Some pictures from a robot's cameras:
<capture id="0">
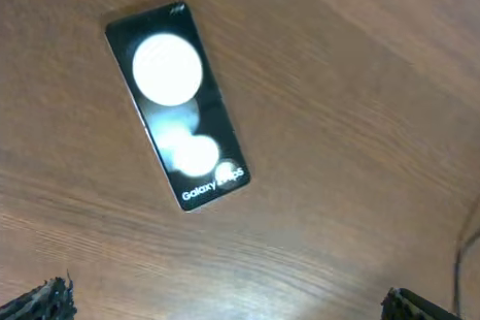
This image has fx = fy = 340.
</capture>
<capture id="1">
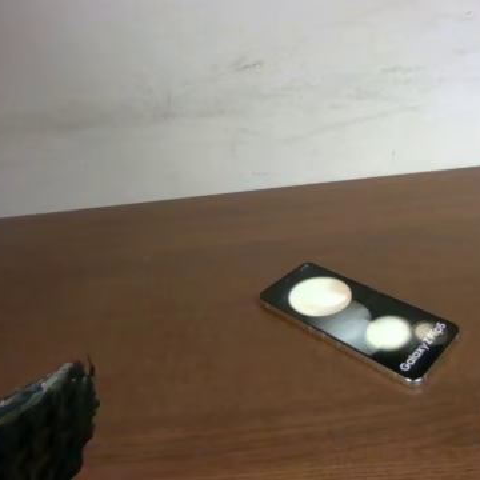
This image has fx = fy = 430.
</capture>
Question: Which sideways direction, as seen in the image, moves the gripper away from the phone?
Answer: left

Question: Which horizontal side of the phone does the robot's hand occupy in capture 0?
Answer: right

